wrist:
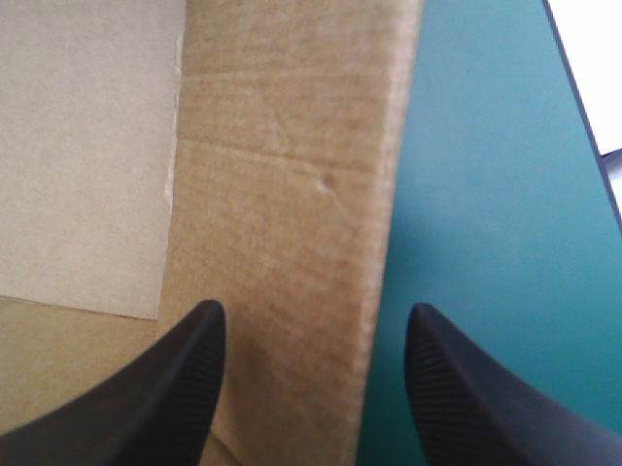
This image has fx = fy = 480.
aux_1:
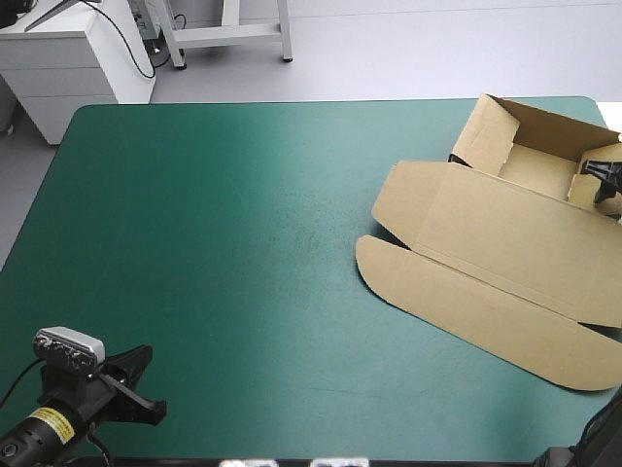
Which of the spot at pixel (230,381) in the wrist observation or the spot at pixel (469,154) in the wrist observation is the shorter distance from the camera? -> spot at pixel (230,381) in the wrist observation
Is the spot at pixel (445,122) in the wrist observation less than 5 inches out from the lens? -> no
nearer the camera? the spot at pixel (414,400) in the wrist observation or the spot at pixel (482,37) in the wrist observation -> spot at pixel (414,400) in the wrist observation
